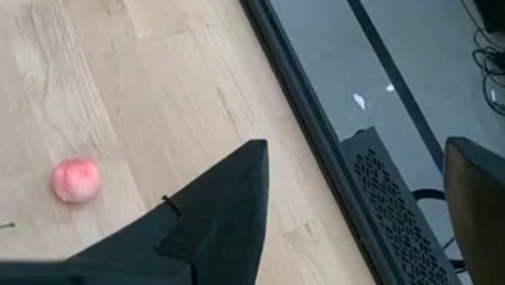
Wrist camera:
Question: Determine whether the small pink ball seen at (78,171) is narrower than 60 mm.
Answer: Yes

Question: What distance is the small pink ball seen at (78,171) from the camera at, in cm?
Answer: Approx. 32 cm

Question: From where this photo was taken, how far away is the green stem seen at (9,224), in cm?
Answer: Approx. 31 cm

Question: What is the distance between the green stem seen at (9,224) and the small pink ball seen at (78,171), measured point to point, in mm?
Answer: Approx. 50 mm

